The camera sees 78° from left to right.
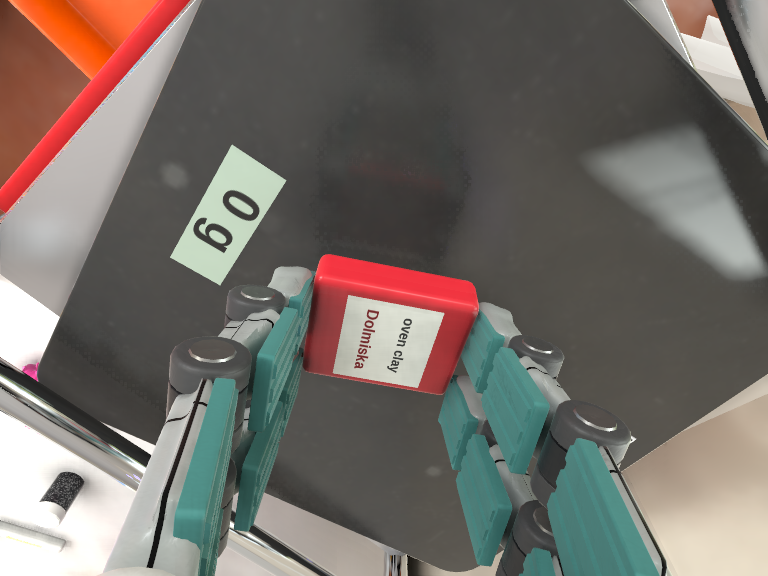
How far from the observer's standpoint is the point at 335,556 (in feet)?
1.467

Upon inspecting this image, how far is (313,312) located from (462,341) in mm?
49

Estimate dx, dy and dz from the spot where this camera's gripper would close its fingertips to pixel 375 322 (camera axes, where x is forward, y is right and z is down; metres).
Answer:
(0.003, -0.002, -0.017)

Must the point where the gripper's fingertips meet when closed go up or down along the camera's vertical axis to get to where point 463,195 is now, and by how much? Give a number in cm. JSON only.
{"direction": "up", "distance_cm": 6.5}

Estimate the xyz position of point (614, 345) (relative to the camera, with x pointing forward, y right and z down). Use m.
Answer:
(0.229, 0.111, 0.028)

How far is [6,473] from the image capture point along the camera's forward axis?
570 millimetres

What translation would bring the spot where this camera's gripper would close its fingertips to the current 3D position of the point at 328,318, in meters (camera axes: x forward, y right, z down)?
(0.003, -0.017, -0.018)

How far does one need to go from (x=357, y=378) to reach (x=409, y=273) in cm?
4.2

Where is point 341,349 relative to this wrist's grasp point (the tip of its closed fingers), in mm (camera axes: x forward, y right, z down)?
(10, -13, -7)

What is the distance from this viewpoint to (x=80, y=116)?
0.222 m

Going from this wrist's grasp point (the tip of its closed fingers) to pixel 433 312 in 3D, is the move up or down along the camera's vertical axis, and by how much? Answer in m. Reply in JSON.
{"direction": "up", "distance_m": 0.020}

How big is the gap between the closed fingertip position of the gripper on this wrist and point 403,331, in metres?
0.016

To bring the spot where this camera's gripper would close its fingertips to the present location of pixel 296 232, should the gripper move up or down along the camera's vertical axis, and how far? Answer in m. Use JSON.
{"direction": "up", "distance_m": 0.051}

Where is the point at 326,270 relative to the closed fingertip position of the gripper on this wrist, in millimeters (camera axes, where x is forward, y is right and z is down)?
(-2, -17, -33)

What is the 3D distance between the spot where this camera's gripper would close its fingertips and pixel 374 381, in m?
0.020

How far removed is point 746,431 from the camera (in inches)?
14.37

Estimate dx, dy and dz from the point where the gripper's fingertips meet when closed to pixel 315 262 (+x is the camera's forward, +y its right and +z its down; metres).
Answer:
(0.062, -0.029, -0.039)

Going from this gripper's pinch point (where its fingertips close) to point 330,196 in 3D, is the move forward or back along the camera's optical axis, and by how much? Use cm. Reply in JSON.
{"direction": "forward", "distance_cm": 4.7}

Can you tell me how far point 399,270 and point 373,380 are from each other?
0.133 feet

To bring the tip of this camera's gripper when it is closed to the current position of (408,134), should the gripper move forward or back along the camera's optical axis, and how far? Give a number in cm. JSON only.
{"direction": "forward", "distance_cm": 3.4}
